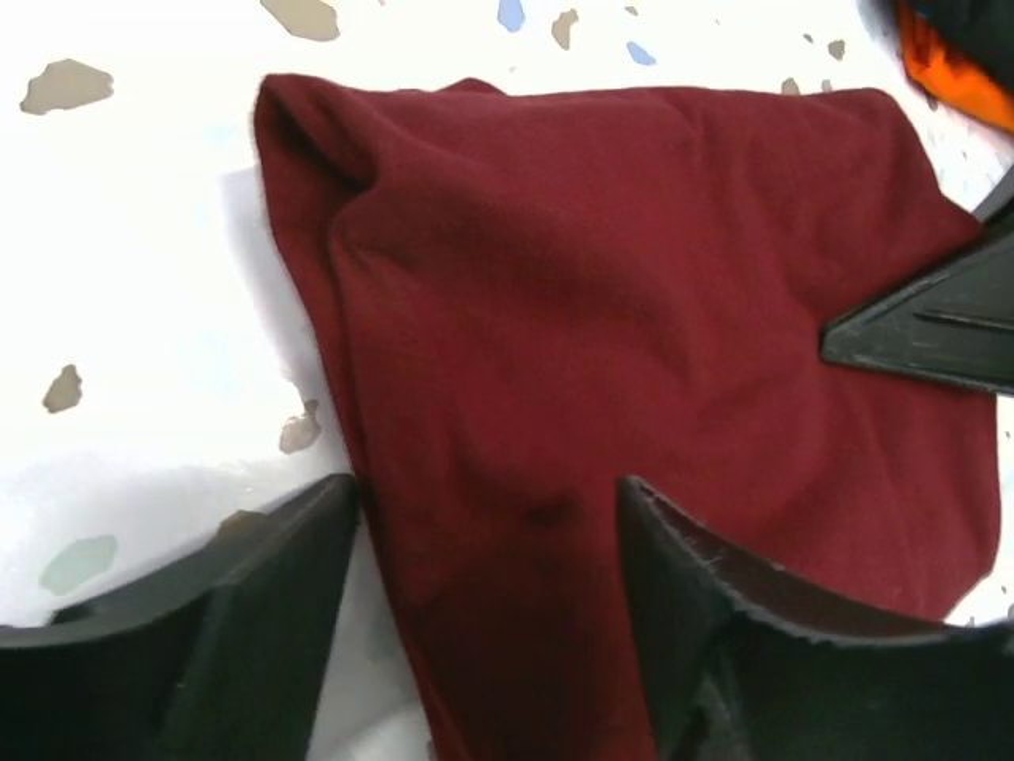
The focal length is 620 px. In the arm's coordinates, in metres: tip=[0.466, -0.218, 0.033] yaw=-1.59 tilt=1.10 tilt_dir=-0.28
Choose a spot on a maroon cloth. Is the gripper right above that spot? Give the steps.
Maroon cloth: at (572, 292)
Where the gripper would land: (476, 487)
Gap right in the image ~ 0.022 m
Gap up in the image ~ 0.051 m
Image right, in the arm's axes = (cos(yaw), sin(yaw)) = (cos(-1.59), sin(-1.59)) = (-0.019, -1.000)
Image up, in the arm's axes = (-sin(yaw), cos(yaw)) = (1.000, -0.019)
Move = gap right * image right + gap up * image up = 0.022 * (-0.019, -1.000) + 0.051 * (1.000, -0.019) = (0.051, -0.023) m
Target = tip + move = (0.466, -0.218) + (0.051, -0.023) = (0.517, -0.241) m
Distance to move = sqrt(0.051**2 + (-0.023)**2) = 0.056 m
Lined up (within 0.02 m)? 0.056 >= 0.02, so no
